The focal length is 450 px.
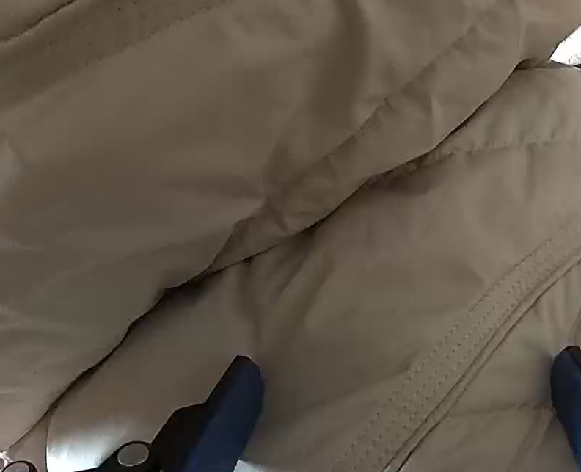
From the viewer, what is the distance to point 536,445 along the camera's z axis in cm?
8.3

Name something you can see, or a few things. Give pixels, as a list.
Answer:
- jacket [262, 95]

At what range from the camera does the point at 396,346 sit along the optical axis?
0.104 metres

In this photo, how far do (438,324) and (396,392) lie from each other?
19mm

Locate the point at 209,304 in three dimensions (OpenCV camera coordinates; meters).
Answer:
(-0.024, 0.020, 0.131)

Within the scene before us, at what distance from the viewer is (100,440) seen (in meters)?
0.117

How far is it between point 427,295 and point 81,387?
111 millimetres

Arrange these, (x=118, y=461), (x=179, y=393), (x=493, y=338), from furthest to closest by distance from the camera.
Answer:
1. (x=179, y=393)
2. (x=493, y=338)
3. (x=118, y=461)

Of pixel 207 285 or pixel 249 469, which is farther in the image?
pixel 207 285

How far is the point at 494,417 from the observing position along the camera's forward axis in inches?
3.58

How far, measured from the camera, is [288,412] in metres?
0.110

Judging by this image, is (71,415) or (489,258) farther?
(71,415)

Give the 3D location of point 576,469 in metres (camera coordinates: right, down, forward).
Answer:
(0.061, 0.054, 0.077)

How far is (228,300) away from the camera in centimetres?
12.9

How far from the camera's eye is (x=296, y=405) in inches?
4.31

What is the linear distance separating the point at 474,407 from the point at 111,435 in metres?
0.101

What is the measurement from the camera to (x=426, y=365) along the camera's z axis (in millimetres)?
100

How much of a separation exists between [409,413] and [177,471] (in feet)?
0.177
